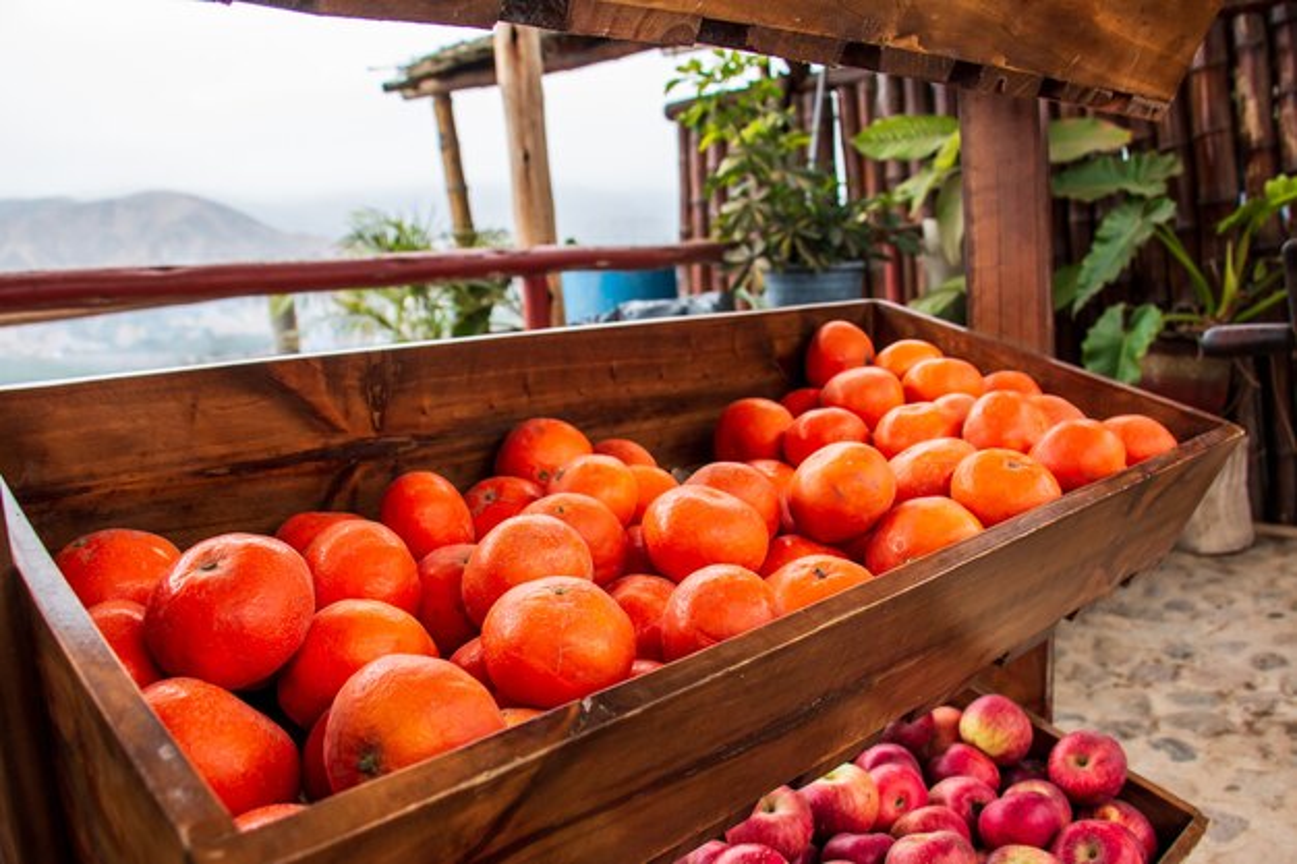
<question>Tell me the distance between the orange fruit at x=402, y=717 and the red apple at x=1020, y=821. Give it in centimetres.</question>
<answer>About 55.8 centimeters.</answer>
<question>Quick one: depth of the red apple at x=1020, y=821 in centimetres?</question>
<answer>Approximately 99.9 centimeters.</answer>
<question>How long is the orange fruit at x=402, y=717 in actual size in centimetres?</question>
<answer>Best guess, 8.6 centimeters.</answer>
